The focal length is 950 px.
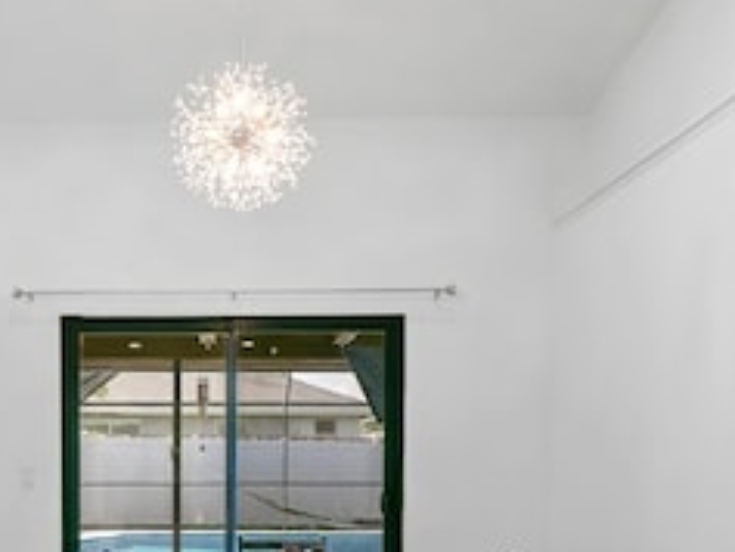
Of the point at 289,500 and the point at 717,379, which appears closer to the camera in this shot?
the point at 717,379

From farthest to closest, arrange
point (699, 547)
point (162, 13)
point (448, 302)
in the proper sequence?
point (448, 302)
point (162, 13)
point (699, 547)

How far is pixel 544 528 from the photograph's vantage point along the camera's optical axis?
523cm

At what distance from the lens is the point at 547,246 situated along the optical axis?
549 cm

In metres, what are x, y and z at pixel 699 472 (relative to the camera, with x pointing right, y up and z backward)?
(1.27, -0.79, -3.85)

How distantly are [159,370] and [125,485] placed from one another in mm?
683

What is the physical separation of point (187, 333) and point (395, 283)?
3.89ft

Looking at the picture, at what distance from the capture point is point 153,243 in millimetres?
5192

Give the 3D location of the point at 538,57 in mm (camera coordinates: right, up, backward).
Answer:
(793, 1028, -5029)

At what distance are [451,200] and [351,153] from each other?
0.60m

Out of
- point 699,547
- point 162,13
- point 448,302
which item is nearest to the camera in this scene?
point 699,547

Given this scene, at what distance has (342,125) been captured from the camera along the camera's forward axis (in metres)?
5.42

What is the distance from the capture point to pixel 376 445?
5363 mm

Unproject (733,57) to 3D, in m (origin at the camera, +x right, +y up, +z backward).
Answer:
(1.34, 0.78, -3.97)

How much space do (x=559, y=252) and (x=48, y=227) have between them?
2.79 metres

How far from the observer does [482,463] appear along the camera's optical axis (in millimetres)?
5262

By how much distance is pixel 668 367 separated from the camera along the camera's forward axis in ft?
13.7

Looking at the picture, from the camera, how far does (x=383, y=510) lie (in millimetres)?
5282

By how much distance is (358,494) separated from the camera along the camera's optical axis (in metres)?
5.33

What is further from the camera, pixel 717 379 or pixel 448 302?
pixel 448 302

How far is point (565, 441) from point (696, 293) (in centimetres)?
138

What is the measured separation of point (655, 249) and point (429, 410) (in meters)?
1.51
